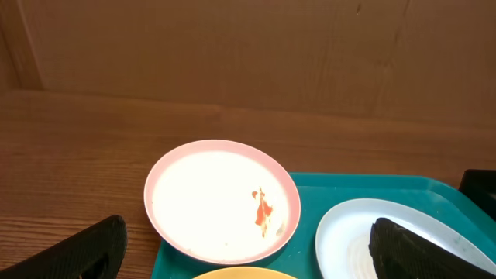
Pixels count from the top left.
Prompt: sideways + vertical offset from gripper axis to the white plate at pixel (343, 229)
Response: 4.4 inches right; 6.0 inches down.

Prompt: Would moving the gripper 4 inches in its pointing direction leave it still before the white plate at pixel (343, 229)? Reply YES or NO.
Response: YES.

